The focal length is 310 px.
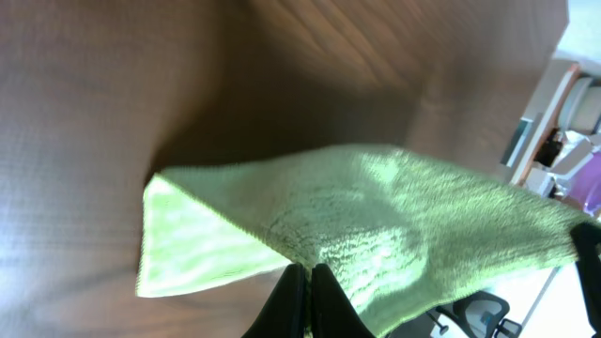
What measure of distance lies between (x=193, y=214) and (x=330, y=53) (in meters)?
0.170

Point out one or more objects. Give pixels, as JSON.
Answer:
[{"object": "cloth", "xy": [404, 216]}]

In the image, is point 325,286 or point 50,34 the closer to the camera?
point 325,286

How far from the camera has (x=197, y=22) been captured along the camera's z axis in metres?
0.179

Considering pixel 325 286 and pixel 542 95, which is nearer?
pixel 325 286

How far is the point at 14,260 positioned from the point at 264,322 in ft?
0.597

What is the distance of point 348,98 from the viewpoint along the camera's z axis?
0.294 metres

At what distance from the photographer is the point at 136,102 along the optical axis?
0.570 feet

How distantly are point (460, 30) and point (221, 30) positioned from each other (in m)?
0.332

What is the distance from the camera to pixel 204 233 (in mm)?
237

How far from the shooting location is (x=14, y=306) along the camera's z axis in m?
0.173

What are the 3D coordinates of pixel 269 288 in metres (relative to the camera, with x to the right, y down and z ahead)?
(-0.037, 0.130, 0.332)

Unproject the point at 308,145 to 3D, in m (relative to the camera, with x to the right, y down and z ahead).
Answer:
(0.005, -0.022, 0.283)

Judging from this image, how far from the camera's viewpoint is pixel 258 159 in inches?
9.82

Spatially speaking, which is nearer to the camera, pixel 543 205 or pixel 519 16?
pixel 543 205

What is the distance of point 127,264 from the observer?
0.209 meters

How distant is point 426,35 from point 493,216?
21.8 centimetres

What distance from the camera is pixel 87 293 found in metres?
0.198
